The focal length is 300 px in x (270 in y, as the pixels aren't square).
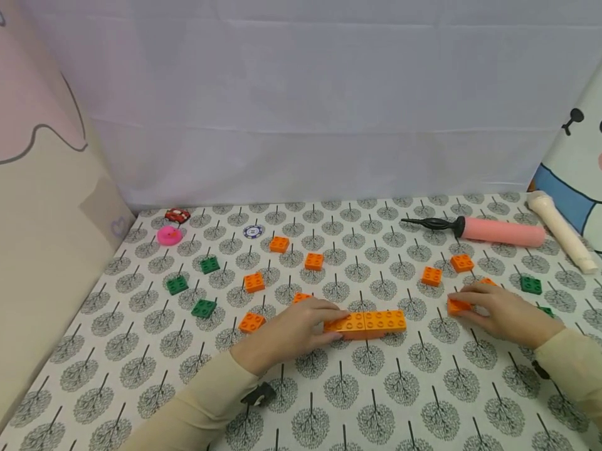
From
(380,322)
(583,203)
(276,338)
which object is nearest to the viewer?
(276,338)

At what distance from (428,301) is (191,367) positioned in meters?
0.407

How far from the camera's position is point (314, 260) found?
1.932 feet

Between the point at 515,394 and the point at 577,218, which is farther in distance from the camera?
the point at 577,218

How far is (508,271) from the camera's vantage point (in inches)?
21.01

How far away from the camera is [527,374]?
0.407m

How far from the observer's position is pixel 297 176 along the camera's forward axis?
2.226 ft

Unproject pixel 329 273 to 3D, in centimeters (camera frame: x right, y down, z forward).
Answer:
(5.6, 10.4, 58.3)

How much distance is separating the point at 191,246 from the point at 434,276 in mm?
503

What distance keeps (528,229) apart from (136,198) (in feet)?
2.809

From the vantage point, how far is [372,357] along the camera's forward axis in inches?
18.10

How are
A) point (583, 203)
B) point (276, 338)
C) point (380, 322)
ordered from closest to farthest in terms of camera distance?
point (276, 338)
point (380, 322)
point (583, 203)

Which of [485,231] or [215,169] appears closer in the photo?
[485,231]

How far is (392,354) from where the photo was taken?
0.458 meters

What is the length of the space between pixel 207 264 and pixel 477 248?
1.813ft

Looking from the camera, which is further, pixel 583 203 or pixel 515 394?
pixel 583 203

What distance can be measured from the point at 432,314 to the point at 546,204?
15.57 inches

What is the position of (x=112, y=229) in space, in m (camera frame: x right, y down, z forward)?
(-0.387, 0.009, 0.675)

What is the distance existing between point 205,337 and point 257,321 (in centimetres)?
8.9

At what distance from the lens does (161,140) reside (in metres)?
0.628

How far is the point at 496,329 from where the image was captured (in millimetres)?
398

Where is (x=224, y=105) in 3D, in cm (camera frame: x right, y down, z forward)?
(-13.5, -23.9, 56.1)

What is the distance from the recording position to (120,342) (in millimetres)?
533
